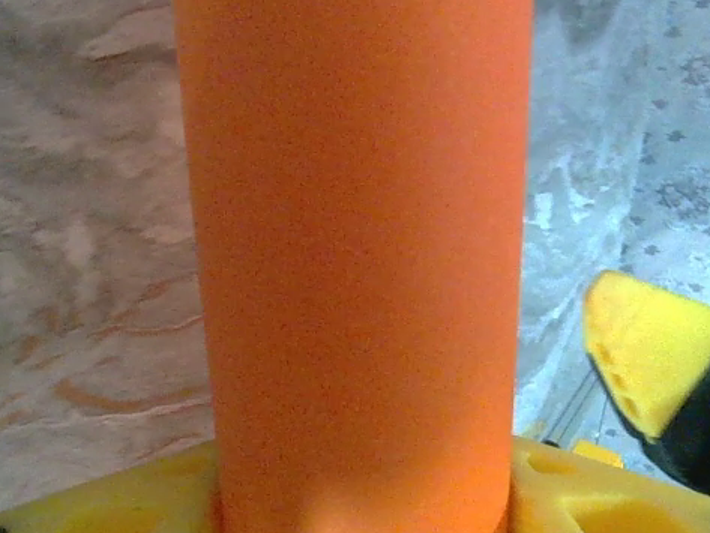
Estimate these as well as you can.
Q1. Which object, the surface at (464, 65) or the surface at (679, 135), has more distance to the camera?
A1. The surface at (679, 135)

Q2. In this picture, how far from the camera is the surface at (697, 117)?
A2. Around 19.8 in

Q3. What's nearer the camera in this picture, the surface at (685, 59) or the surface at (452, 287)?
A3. The surface at (452, 287)

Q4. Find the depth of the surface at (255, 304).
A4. Around 2.0 in

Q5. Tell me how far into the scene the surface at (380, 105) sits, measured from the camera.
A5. Around 1.8 in

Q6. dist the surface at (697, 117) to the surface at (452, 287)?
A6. Around 21.7 in

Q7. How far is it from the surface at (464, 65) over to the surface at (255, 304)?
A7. Around 1.0 in

